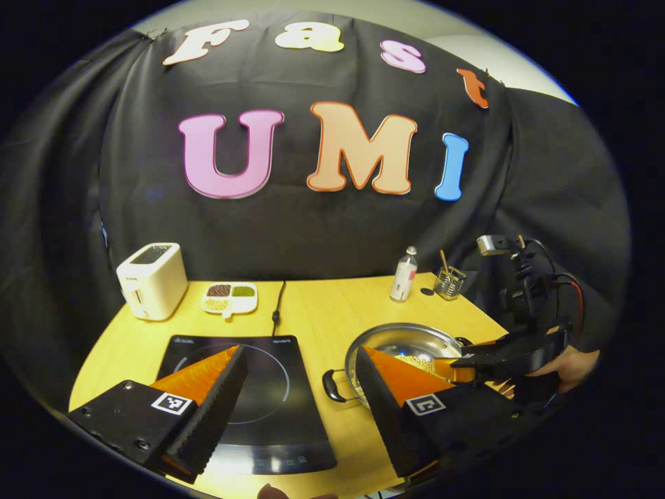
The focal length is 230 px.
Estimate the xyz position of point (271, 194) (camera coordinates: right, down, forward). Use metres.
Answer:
(-0.169, -0.180, 0.596)

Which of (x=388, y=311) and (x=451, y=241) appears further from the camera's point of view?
(x=451, y=241)

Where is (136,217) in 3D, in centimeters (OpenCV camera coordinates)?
(-63.7, -12.6, 51.1)

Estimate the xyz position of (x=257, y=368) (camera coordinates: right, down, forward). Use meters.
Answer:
(-0.127, 0.242, 0.325)

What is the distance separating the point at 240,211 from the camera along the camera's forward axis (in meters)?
0.596

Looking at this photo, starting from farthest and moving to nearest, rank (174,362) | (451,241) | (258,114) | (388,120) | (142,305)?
(451,241)
(388,120)
(258,114)
(142,305)
(174,362)

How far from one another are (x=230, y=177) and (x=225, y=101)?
272mm

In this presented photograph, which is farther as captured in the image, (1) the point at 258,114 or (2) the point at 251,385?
(1) the point at 258,114

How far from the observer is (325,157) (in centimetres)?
57.5

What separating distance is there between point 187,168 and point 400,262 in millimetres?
706

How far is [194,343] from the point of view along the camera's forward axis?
0.345 m

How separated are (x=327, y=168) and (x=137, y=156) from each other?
613mm

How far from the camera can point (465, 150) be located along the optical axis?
2.163ft

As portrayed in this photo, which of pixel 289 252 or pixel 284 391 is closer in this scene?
pixel 284 391

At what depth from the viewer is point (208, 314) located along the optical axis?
1.603 feet

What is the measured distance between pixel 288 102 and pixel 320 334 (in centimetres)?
70.6

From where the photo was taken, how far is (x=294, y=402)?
267 millimetres

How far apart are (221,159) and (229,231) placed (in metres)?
0.249

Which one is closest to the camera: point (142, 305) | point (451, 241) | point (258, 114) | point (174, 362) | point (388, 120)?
point (174, 362)

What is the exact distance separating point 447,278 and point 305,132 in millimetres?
693

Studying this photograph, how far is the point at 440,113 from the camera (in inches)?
22.71

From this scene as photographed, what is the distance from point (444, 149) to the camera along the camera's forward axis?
0.647m

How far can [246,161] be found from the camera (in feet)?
1.769
